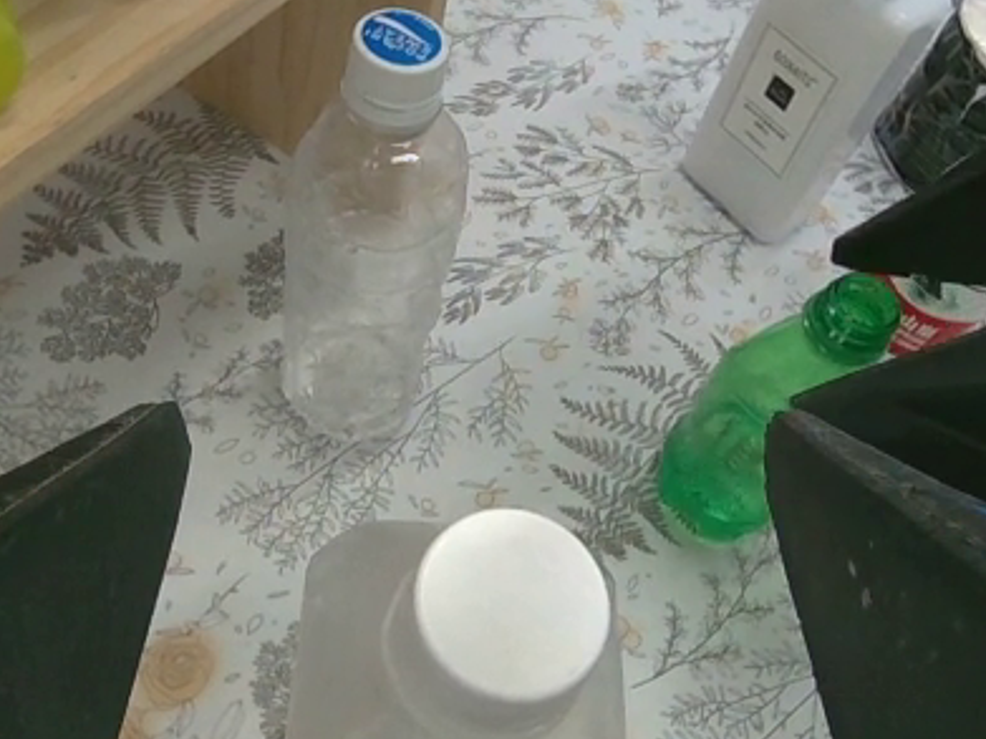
Turn the image upside down: which of the small green bottle at (712,465) or the green cap at (851,321) would now appear lower? Return JSON. -> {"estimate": "the green cap"}
Sweeping the small green bottle at (712,465) farther from the white cap at (392,87): fingers go on which side of the small green bottle at (712,465), right or left, in the camera view? Return JSON. -> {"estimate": "left"}
Once the image is turned upside down by a half-turn rotation, is the green cap at (851,321) on the right or left of the white cap at (392,87)? Return JSON. -> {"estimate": "left"}
If an object at the centre and the small green bottle at (712,465) were listed from left to right, would the small green bottle at (712,465) be listed after or before the centre object? Return JSON. -> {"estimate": "after"}
With y measured upward from the image's bottom edge, which of the green cap at (851,321) or the small green bottle at (712,465) comes first when sorting by y ascending? Return JSON. -> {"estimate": "the small green bottle"}
